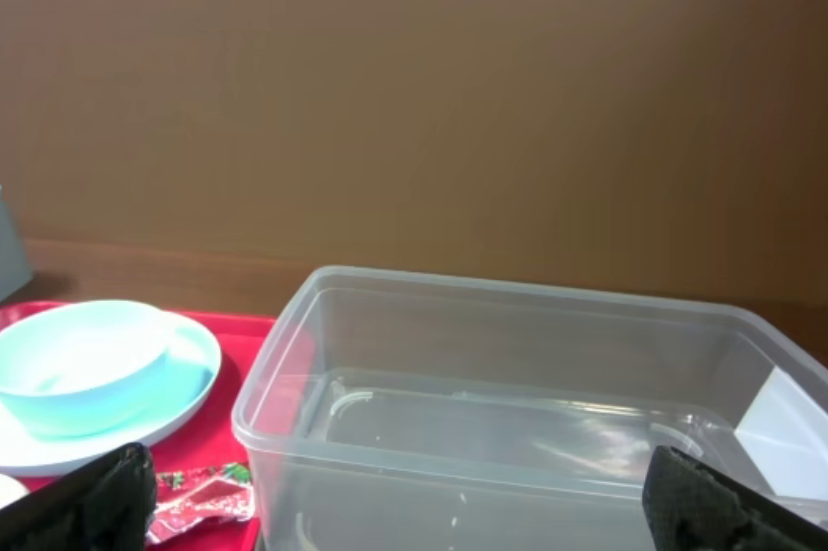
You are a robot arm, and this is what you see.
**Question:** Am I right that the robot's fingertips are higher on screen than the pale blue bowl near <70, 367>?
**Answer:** no

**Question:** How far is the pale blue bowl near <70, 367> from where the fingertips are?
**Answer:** 0.401 metres

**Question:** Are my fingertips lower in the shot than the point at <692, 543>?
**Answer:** no

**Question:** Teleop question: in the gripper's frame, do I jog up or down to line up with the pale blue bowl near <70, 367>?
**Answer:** down

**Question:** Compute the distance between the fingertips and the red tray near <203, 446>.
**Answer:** 0.284 metres

